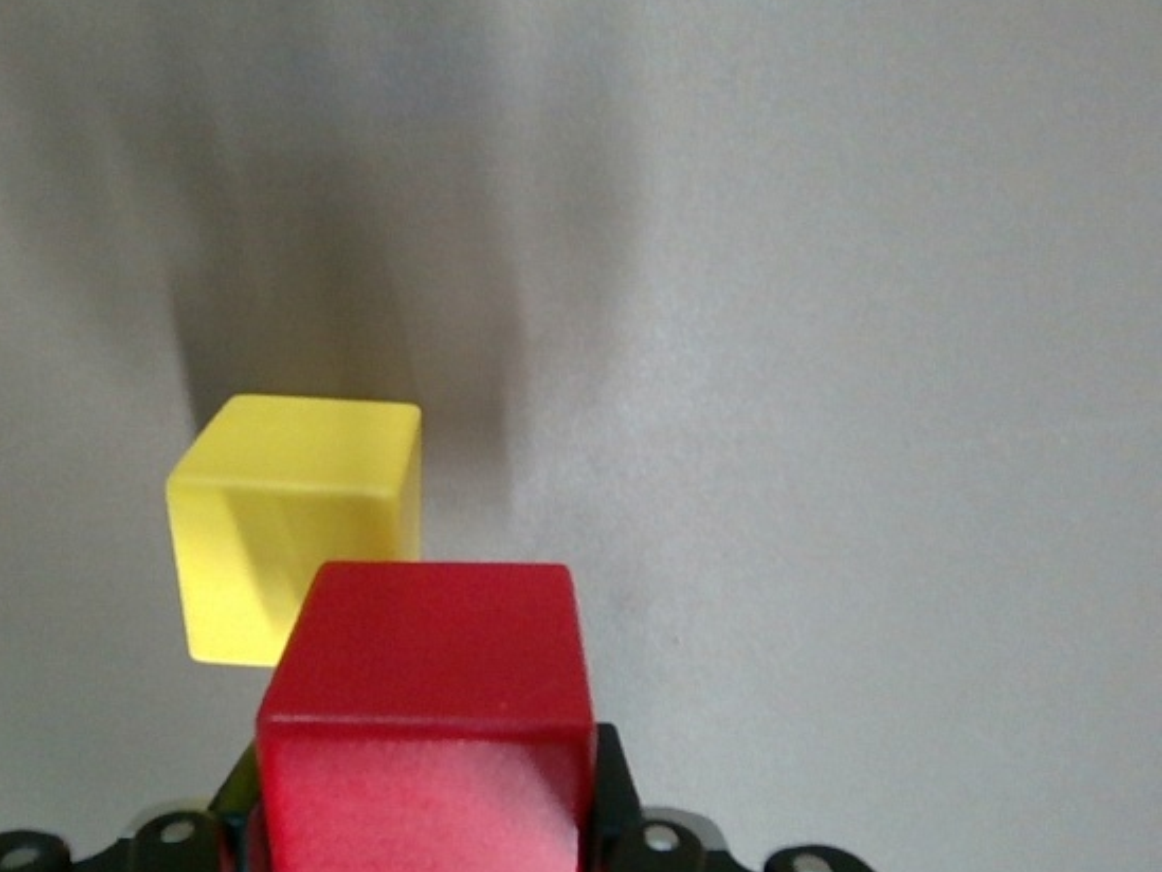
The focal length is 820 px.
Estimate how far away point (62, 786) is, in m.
0.29
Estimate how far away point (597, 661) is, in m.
0.25
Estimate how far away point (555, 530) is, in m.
0.23
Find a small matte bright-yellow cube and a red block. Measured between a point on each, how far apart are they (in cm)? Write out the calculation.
Small matte bright-yellow cube: at (288, 485), depth ~ 16.7 cm
Red block: at (426, 714), depth ~ 11.8 cm
Gap in the image plane ~ 4.6 cm
Depth gap = 16.7 - 11.8 = 4.9 cm
Straight-line distance = sqrt(gap in the image plane**2 + depth gap**2) = sqrt(4.6**2 + 4.9**2) = 6.7 cm
